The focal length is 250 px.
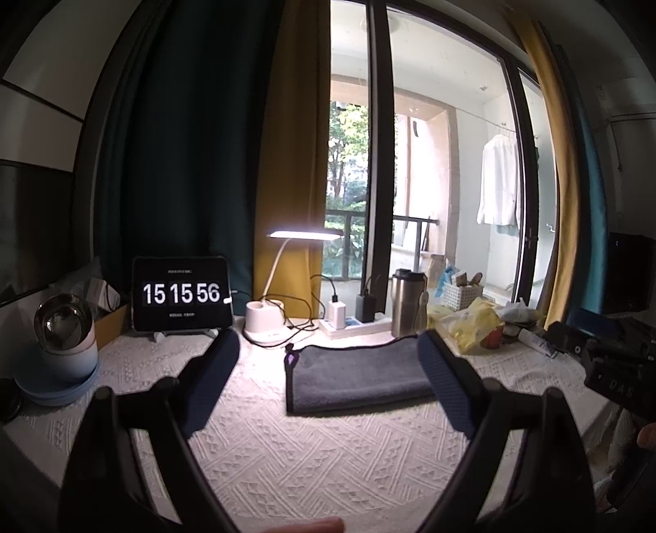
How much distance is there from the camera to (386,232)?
0.763 metres

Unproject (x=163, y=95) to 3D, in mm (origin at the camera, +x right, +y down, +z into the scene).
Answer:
(-422, -440, 437)

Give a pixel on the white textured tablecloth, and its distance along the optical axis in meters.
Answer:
(288,447), 0.243 meters

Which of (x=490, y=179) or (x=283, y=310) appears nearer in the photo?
(x=283, y=310)

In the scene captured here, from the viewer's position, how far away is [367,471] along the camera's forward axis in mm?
208

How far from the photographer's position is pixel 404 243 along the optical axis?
260.1 centimetres

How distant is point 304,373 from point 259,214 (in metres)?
0.367

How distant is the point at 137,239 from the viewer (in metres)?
0.518

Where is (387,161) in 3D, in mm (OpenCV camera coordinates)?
(194, -327, 727)

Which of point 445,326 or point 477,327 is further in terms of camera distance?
point 445,326

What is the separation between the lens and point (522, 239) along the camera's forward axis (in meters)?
0.932

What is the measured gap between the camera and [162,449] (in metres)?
0.044

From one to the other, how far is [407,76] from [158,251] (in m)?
2.645

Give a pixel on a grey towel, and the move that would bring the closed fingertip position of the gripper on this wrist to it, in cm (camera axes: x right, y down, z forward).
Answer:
[356, 375], offset (5.4, 15.7, 27.7)

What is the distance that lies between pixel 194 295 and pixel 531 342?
819 millimetres

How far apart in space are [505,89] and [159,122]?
3.171 meters

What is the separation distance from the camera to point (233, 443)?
0.234 meters

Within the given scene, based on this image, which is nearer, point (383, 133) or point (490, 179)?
point (383, 133)

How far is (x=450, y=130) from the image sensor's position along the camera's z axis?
2097 mm
